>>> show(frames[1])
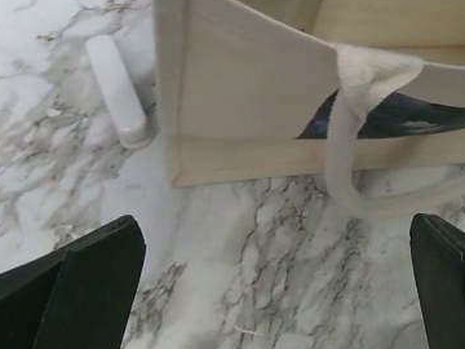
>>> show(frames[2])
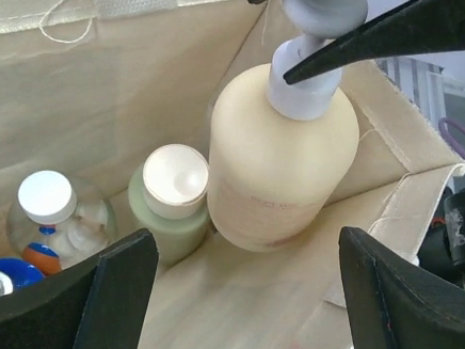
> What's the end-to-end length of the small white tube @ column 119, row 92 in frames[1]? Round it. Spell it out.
Eleven centimetres.
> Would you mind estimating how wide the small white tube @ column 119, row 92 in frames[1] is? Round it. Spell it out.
Three centimetres.
